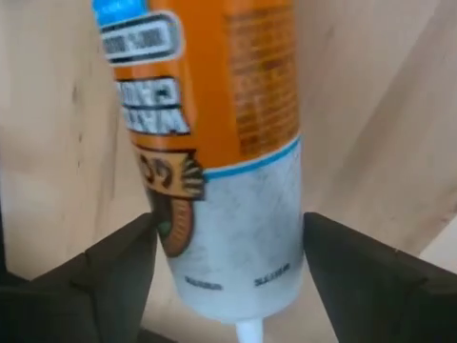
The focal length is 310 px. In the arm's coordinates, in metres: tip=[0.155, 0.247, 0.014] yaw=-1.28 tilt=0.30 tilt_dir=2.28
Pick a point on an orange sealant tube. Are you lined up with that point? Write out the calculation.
Orange sealant tube: pixel (200, 53)
Where the gripper would land: (232, 225)
Gap right in the picture: about -0.004 m
Gap up in the picture: about 0.060 m
Picture right, in the arm's axes = (cos(yaw), sin(yaw)) = (cos(-1.28), sin(-1.28)) = (0.287, -0.958)
Picture up, in the arm's axes = (-sin(yaw), cos(yaw)) = (0.958, 0.287)
Move = gap right * picture right + gap up * picture up = -0.004 * (0.287, -0.958) + 0.060 * (0.958, 0.287) = (0.056, 0.021) m
Target = tip + move = (0.155, 0.247) + (0.056, 0.021) = (0.211, 0.268) m
Length of the move = sqrt(0.056^2 + 0.021^2) = 0.060 m
Lined up (within 0.02 m)? 0.060 >= 0.02, so no
